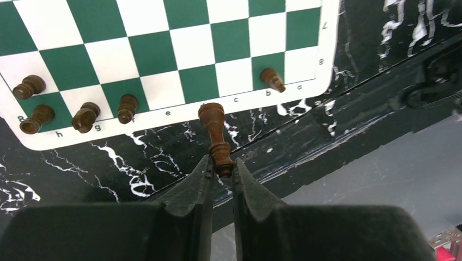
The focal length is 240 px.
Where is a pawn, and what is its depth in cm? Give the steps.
Pixel: (32, 85)
Opposite edges: (14, 94), (43, 79)
Size in the image = √((43 − 14)² + (94 − 79)²) = 33 px
Real size ≈ 2.6 cm
Depth = focal length × real size ÷ size in the image = 240 × 2.6 ÷ 33 = 18.9 cm
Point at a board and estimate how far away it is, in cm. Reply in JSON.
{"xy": [180, 53], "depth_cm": 22.1}
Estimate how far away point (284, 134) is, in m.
0.302
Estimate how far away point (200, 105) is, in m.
0.253
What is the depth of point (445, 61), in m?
0.285
